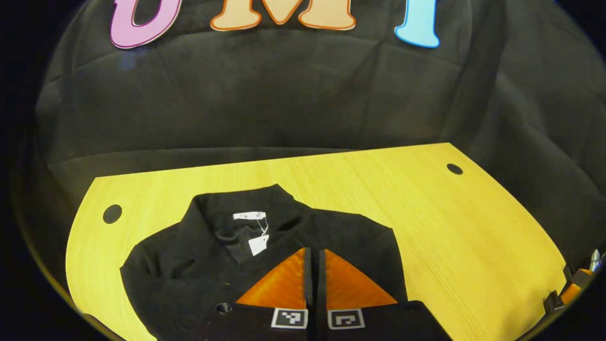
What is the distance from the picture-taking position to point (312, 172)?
1.320 feet

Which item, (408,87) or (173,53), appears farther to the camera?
(408,87)

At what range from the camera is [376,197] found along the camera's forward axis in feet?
1.132

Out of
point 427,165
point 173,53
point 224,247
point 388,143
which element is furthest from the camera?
point 388,143

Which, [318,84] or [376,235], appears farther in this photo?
[318,84]

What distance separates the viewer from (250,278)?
19.9 cm

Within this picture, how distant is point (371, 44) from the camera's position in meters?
0.388

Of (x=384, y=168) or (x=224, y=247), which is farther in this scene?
(x=384, y=168)

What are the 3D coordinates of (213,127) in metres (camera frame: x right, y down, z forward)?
(-0.218, -0.116, 0.458)

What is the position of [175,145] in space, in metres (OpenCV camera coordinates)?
(-0.330, -0.069, 0.459)

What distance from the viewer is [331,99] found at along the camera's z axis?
0.471 metres

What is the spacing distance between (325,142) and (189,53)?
0.425 metres

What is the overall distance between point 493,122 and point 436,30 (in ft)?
1.288

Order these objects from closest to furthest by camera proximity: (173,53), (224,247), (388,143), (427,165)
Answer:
(224,247)
(173,53)
(427,165)
(388,143)

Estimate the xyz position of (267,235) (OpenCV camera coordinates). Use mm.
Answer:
(-48, 97, 256)

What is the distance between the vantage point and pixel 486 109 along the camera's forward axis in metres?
0.444

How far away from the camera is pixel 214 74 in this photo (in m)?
0.377

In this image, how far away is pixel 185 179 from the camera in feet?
1.141

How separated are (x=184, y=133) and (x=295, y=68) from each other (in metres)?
0.317

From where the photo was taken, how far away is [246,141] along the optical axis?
0.504 metres

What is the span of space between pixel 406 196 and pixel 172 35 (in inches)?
24.26

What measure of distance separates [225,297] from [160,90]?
47.2 centimetres

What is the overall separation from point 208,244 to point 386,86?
54.5 cm
